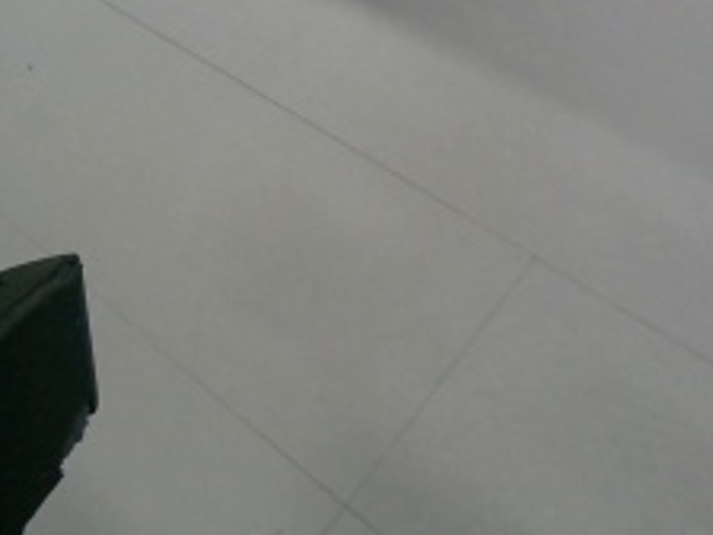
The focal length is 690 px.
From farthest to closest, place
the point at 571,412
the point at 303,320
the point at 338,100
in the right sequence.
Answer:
1. the point at 338,100
2. the point at 303,320
3. the point at 571,412

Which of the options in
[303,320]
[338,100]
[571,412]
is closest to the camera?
[571,412]

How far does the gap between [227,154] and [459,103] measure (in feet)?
0.276

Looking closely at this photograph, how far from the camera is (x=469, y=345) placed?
0.669 ft

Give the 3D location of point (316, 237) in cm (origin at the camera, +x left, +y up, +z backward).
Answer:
(1.3, 1.0, -22.5)

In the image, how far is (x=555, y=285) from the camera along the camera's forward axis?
209 millimetres

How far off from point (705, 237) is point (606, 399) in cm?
6.2

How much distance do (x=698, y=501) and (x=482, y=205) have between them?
104mm

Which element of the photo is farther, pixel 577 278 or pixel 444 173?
pixel 444 173

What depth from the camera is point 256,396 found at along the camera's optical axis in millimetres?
205

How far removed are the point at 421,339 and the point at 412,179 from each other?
0.056 meters

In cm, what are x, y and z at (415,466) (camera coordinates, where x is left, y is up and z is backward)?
(-1.6, -5.4, -19.1)

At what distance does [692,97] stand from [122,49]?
21.4 cm

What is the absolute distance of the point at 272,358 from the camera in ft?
0.687

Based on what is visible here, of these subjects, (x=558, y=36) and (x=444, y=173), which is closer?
(x=444, y=173)

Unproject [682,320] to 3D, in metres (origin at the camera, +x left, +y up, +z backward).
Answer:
(-0.095, -0.015, -0.200)

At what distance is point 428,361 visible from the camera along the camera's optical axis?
0.203m

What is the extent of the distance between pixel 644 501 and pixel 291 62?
0.618 feet

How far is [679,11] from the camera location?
0.821 ft

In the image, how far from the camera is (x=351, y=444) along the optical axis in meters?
0.195

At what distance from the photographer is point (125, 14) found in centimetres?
28.3

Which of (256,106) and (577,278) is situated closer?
(577,278)

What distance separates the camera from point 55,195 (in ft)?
0.805
